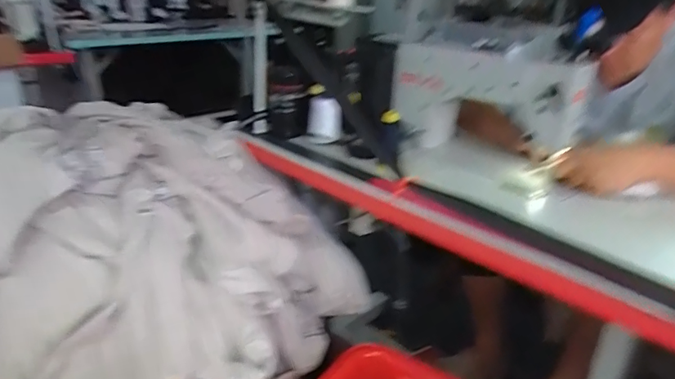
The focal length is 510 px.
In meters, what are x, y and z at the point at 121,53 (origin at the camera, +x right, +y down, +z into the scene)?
(-0.895, -0.564, 2.097)

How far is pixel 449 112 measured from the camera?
112.1 cm

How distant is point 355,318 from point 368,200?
729 mm

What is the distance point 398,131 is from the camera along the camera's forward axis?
3.618 feet

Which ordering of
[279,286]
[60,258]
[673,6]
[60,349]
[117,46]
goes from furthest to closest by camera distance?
1. [117,46]
2. [673,6]
3. [279,286]
4. [60,258]
5. [60,349]

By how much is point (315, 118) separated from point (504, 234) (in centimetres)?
48.0

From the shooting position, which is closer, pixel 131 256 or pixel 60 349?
pixel 60 349

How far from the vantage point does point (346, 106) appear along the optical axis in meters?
1.144

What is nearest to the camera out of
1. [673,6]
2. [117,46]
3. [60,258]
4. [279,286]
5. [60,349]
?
[60,349]

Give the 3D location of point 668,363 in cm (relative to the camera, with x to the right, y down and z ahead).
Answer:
(85.5, 45.1, 131.0)

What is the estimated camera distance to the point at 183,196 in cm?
90.7

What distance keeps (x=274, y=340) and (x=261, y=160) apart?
1.160ft

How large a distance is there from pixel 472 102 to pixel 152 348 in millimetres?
779

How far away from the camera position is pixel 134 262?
2.567 ft

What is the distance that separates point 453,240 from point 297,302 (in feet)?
1.081

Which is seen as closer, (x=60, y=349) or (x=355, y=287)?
(x=60, y=349)

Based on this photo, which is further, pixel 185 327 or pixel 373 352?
pixel 373 352

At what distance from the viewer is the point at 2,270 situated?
0.702 meters

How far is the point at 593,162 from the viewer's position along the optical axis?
89.8 cm

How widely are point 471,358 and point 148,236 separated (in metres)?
0.960

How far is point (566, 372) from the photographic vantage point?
1.012 m

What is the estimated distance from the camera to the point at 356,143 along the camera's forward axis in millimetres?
1105

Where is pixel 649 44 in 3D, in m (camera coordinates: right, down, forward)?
(0.621, -0.289, 1.009)
